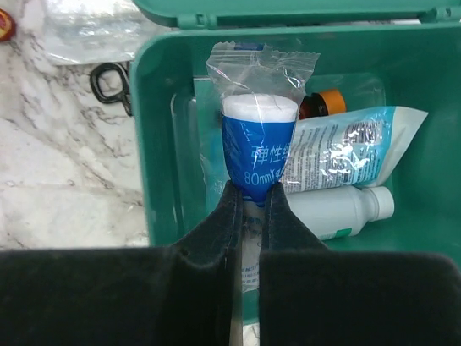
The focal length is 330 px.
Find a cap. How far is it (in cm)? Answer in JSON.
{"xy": [382, 194], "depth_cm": 28.5}
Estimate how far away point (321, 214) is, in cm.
26.1
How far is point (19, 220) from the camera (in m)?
0.26
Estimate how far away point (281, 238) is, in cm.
8.3
